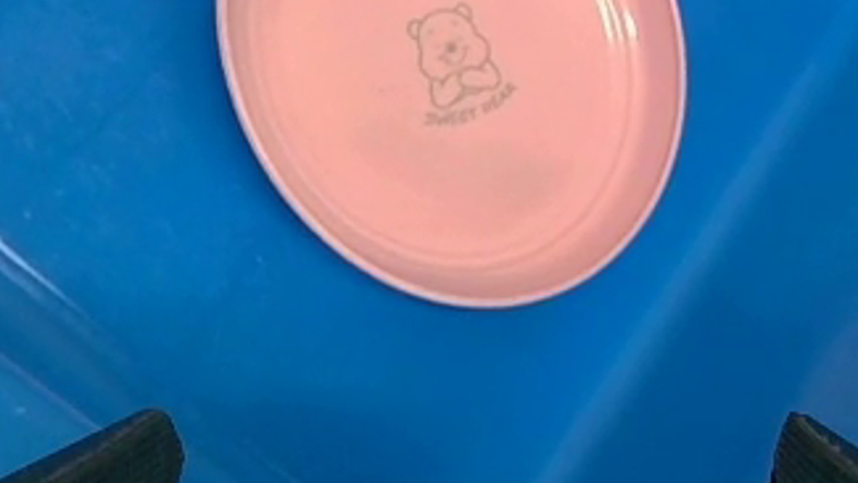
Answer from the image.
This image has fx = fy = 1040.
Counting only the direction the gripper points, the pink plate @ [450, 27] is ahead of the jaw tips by 26.0 cm.
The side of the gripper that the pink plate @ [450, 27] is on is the left.
